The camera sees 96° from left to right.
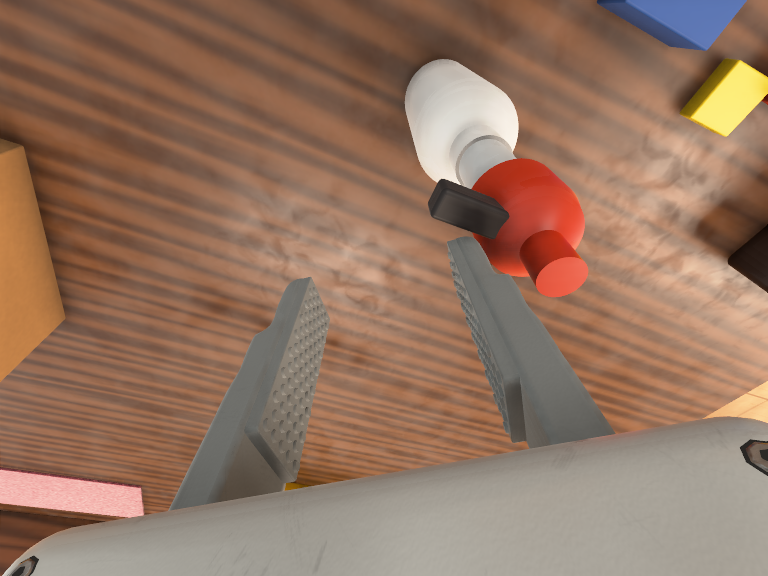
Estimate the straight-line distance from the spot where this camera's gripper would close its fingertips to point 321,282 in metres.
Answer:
0.335

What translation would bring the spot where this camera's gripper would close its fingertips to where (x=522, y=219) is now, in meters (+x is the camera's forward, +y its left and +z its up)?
(-0.025, -0.048, 0.017)

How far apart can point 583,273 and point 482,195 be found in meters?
0.043

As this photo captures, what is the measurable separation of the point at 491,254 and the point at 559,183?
34 mm

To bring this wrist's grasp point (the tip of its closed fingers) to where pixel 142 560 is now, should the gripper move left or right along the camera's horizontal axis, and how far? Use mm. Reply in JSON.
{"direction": "left", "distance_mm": 32}

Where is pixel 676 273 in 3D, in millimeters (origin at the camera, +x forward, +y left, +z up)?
(467, -394, 20)

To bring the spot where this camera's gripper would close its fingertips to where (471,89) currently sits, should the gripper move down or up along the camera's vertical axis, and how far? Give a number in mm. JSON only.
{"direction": "up", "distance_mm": 112}

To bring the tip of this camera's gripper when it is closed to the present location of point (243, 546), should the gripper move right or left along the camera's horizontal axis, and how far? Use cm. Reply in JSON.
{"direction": "left", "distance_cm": 1.8}

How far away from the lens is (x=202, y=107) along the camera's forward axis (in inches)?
13.22

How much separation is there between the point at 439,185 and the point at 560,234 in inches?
1.76

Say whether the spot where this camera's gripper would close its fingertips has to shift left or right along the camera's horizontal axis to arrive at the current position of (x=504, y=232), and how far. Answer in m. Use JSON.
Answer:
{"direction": "right", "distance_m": 0.043}

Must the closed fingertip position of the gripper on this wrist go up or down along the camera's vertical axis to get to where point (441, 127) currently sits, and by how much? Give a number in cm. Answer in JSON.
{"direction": "up", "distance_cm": 9.0}

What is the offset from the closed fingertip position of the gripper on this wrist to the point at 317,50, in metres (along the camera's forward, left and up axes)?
(0.162, 0.059, 0.204)

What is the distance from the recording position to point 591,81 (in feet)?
1.068

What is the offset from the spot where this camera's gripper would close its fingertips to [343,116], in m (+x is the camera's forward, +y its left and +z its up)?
(0.196, 0.040, 0.162)

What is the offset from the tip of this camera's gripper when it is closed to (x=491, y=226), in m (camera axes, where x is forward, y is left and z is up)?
(-0.021, -0.039, 0.015)

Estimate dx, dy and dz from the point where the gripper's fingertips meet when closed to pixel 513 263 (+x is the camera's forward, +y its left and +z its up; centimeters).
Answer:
(-1.5, -4.9, 0.2)

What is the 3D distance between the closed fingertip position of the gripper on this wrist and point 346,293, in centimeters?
34.1

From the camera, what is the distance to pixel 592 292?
1.594ft

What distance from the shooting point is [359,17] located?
0.294 meters
